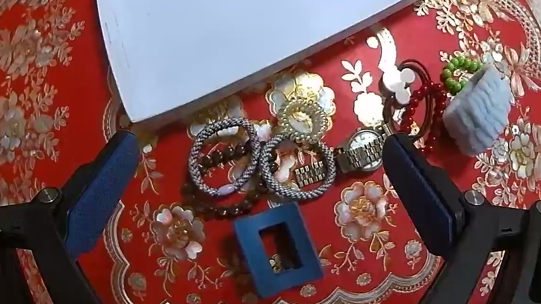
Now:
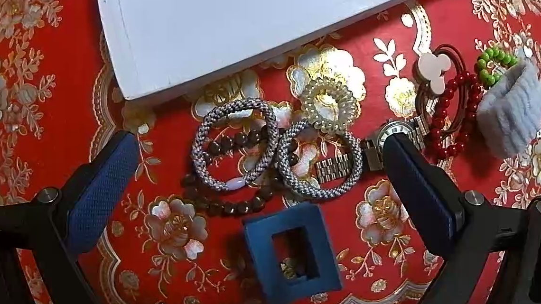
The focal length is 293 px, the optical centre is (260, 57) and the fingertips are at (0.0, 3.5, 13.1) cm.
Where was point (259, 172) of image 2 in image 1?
[246, 179]
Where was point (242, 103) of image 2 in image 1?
[228, 121]
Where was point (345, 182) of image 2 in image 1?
[321, 184]
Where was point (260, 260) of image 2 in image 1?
[250, 255]
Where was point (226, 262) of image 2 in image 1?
[222, 260]
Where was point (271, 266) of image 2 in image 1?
[260, 261]
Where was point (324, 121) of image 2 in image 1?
[299, 133]
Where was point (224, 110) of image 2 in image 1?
[214, 128]
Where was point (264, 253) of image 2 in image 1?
[253, 249]
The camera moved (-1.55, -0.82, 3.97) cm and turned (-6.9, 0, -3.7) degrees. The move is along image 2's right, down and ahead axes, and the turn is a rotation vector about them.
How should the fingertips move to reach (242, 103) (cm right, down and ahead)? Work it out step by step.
In image 1: (228, 121)
Lens distortion: too large to triangulate
Depth ~ 18.8 cm
Right of the camera = (x - centre x) * depth / focal length = (242 - 260) * 18.8 / 293 = -1.2 cm
Down from the camera = (y - centre y) * depth / focal length = (103 - 57) * 18.8 / 293 = 3.0 cm
Offset = (right, down, depth) - fingertips = (-1.2, 3.0, 18.8) - (0.0, 3.5, 13.1) = (-1.2, -0.5, 5.7) cm
Would closing now pinch that exact spot? no
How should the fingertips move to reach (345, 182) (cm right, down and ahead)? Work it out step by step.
In image 1: (321, 184)
Lens distortion: large, but it has little effect on this depth
Without the rotation = (321, 184) rotated by (6.9, 0, 3.7) degrees = (311, 147)
Shift in y = 147 - 182 = -35 px
Pixels from centre = 147 - 57 = 90 px
Depth = (focal length * move down - pixels from centre * move ahead) / shift = (293 * (-0.82) - 90 * 3.97) / (-35) = (-240.26 - 357.3) / (-35) = -597.56 / (-35) = 17.1 cm
Right of the camera ~ 5.5 cm
Down from the camera ~ 8.1 cm
Offset = (right, down, depth) - fingertips = (5.5, 8.1, 17.1) - (0.0, 3.5, 13.1) = (5.5, 4.6, 4.0) cm
Would closing now pinch that exact spot? no
